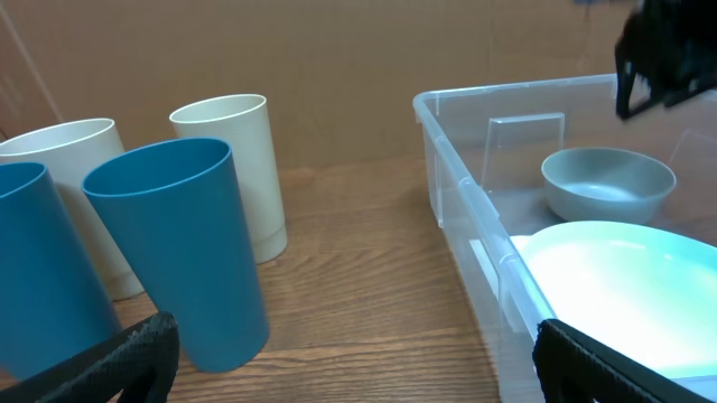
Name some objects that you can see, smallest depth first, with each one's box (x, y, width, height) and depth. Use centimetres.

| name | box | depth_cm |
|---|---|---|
| blue plastic cup | [83, 138, 186, 234] | 20.7 |
| blue plastic cup | [0, 162, 121, 219] | 24.2 |
| white plate | [521, 222, 196, 156] | 29.0 |
| white plastic cup | [0, 119, 143, 181] | 29.1 |
| white plastic cup | [169, 94, 118, 169] | 31.9 |
| gray bowl | [541, 148, 136, 76] | 42.9 |

